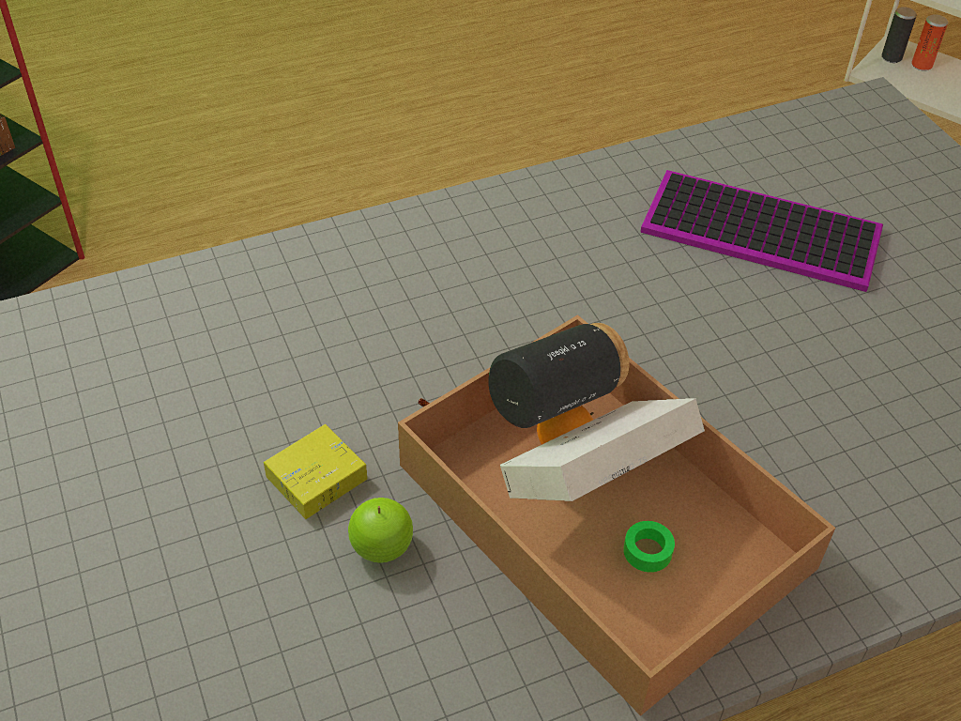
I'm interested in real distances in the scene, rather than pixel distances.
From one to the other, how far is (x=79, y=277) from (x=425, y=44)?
1.131m

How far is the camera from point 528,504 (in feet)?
4.181

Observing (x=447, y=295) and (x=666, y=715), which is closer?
(x=666, y=715)

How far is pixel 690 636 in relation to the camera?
117.0 cm

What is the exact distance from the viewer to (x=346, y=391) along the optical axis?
138.3cm

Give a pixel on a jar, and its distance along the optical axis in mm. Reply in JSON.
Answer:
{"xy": [557, 374], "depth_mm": 1208}

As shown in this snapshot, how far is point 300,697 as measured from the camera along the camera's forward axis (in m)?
1.121

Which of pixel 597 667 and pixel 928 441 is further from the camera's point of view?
pixel 928 441

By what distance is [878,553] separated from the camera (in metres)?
1.244

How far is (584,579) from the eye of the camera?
1212mm

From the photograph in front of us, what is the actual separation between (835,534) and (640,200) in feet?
1.875

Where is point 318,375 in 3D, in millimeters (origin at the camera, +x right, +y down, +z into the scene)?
(-192, 18, 1398)

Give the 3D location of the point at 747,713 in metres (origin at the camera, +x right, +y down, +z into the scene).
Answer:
(0.414, 0.548, 1.830)

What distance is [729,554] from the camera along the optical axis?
123.6 centimetres

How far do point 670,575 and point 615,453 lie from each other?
0.152m

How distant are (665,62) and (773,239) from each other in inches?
63.26

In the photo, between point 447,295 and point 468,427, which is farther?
point 447,295

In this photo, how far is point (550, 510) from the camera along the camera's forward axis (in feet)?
4.167
